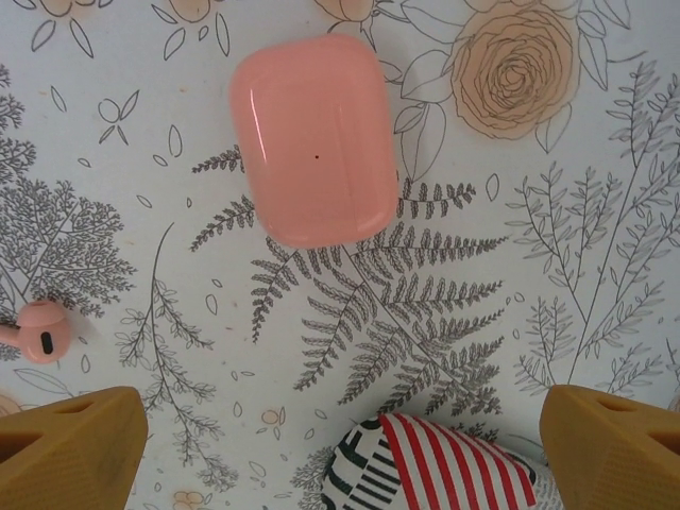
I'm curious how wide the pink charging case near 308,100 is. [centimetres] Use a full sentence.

The pink charging case near 308,100 is approximately 4.2 cm in width.

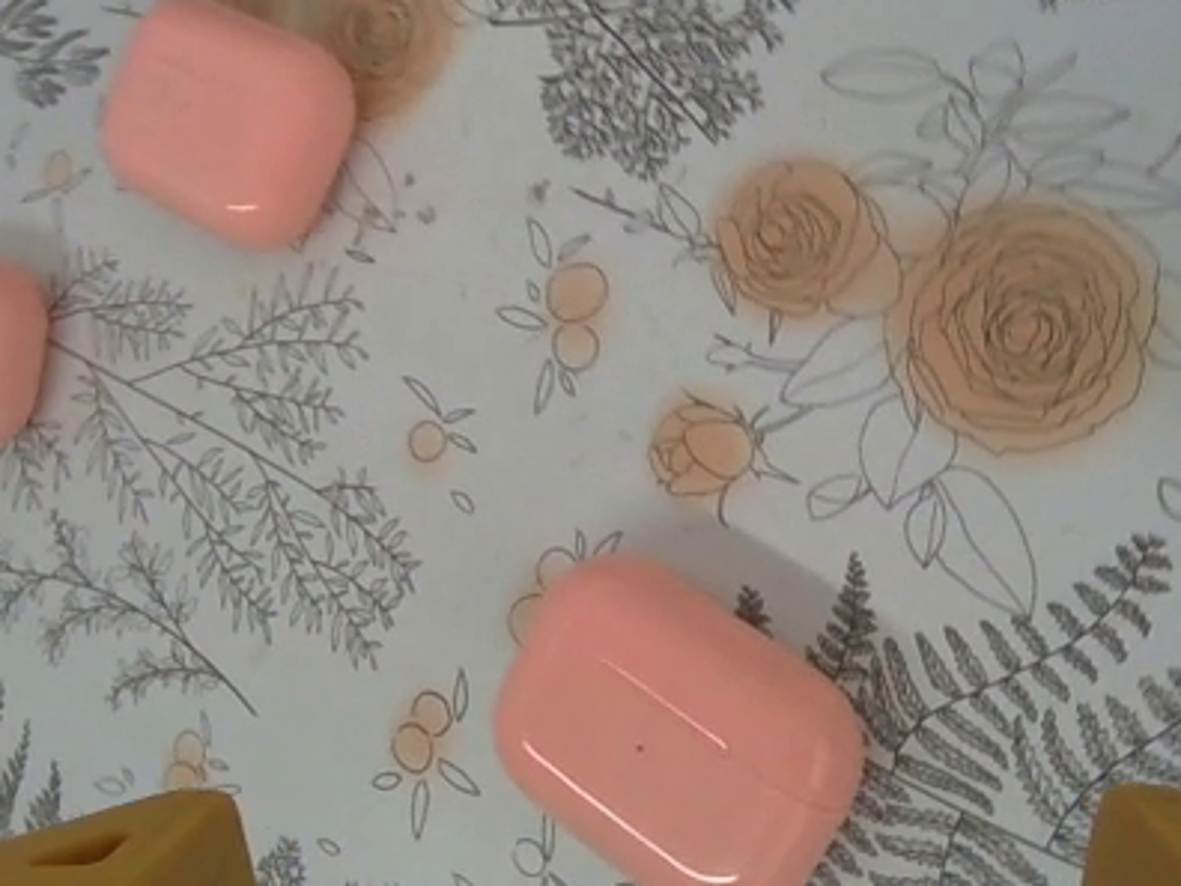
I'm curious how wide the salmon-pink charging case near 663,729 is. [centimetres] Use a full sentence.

The salmon-pink charging case near 663,729 is approximately 5.7 cm in width.

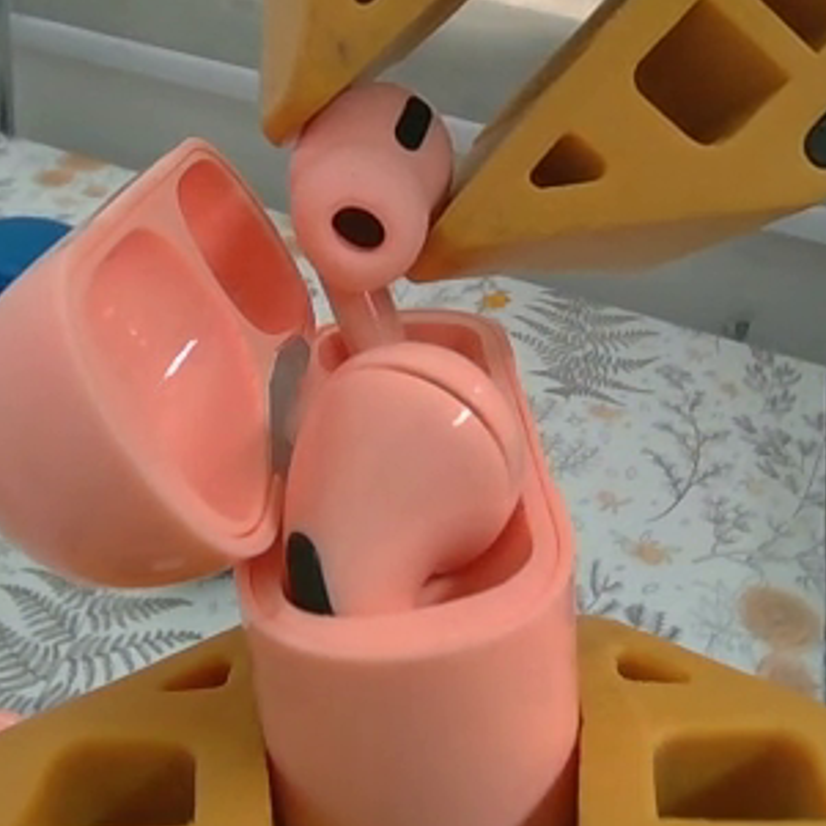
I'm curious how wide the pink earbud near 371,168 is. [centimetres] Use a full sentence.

The pink earbud near 371,168 is approximately 1.2 cm in width.

